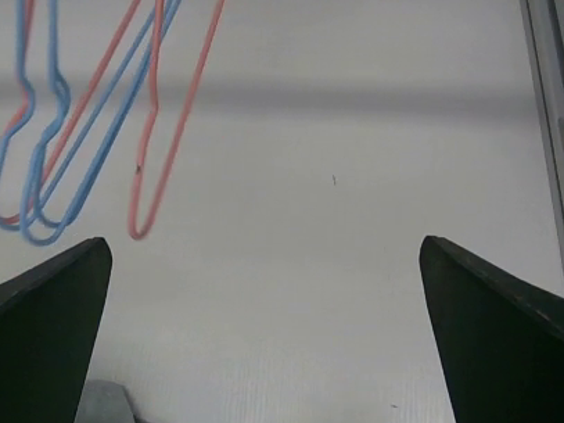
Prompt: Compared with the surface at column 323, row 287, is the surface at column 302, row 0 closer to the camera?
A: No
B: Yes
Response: A

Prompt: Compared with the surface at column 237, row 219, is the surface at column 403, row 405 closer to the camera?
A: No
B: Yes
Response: B

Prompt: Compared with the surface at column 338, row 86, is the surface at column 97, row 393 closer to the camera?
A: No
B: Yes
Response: B

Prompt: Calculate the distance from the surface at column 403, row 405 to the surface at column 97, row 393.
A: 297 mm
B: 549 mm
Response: A

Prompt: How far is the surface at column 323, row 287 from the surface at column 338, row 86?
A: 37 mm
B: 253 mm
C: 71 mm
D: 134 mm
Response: B

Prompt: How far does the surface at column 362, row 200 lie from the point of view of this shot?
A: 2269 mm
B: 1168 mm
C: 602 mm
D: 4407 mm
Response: C

